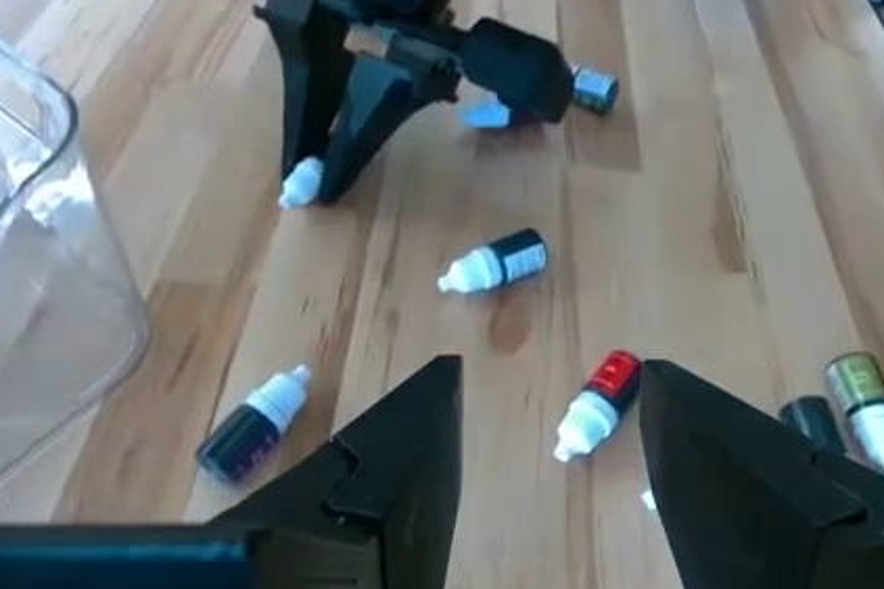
Q: Would moving the gripper 30 cm in its pointing direction leave it still before the white cap @ (304, 178)? Answer in JSON.
A: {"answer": false}
Q: The white cap @ (304, 178), relative to the gripper: left side or right side? Answer in JSON.
A: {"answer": "left"}
